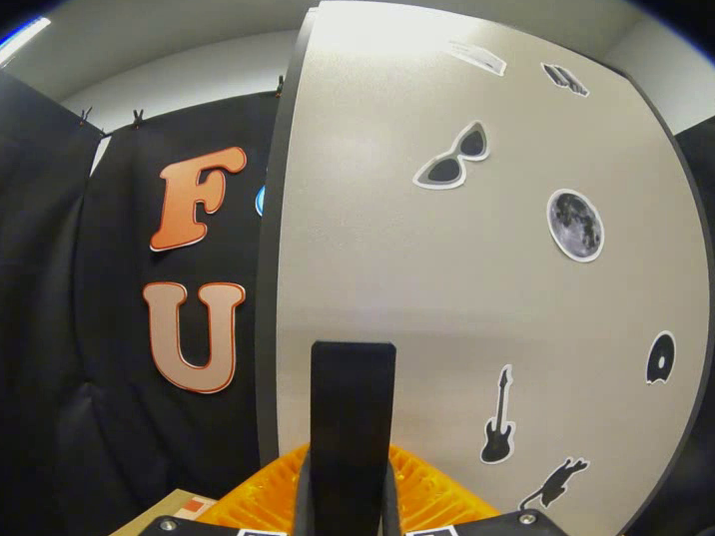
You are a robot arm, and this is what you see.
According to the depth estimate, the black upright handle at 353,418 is 11.7 centimetres from the camera.
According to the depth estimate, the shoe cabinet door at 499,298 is 16.5 centimetres from the camera.
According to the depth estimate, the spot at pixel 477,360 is 15.9 centimetres from the camera.
